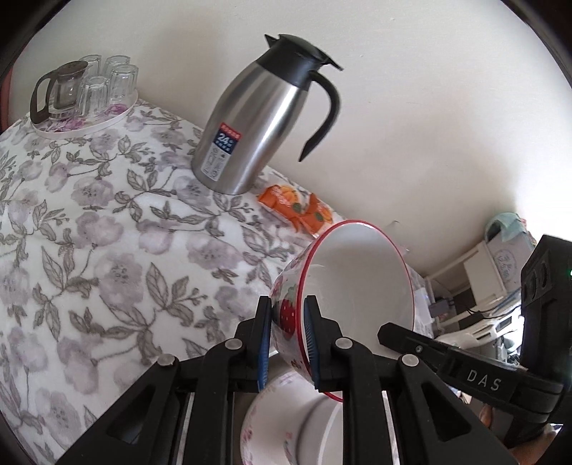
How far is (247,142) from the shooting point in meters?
0.284

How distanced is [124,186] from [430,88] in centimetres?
59.8

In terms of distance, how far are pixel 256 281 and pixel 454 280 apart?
34.93 inches

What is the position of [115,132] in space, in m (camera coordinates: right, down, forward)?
(-0.315, -0.210, 0.275)

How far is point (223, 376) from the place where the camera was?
6.2cm

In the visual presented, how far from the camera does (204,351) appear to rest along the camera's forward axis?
0.219 m

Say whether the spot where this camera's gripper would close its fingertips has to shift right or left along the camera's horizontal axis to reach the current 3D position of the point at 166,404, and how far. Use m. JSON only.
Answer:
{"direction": "left", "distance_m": 0.036}

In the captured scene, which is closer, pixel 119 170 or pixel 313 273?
pixel 313 273

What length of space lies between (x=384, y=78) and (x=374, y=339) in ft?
1.494

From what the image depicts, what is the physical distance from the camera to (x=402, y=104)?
1.123 ft

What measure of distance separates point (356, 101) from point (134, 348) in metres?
0.539

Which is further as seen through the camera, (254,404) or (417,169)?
(417,169)

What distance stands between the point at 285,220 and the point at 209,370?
351 millimetres

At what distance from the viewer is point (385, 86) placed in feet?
1.055

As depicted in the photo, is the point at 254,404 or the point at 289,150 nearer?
the point at 254,404

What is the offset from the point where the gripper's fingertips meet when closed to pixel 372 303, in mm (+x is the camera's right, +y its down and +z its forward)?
(71, 12, 34)

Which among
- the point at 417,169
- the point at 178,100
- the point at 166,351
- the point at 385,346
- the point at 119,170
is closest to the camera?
the point at 385,346

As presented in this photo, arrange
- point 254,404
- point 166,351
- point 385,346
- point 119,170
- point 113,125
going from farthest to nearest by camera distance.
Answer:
point 113,125, point 119,170, point 166,351, point 254,404, point 385,346

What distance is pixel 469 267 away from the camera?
56.4 centimetres

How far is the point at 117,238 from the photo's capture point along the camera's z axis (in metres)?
0.215

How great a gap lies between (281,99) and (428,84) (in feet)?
1.117

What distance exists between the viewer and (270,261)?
13.22 inches

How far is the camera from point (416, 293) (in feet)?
1.880

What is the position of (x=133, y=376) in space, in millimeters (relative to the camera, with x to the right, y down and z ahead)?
(-157, 135, 157)

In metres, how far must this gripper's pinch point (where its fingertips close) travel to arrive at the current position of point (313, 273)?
0.042

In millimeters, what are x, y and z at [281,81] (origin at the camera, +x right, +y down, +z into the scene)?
(-5, -213, 225)

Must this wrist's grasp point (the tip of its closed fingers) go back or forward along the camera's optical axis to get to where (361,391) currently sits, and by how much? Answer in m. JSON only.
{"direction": "back", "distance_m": 0.077}
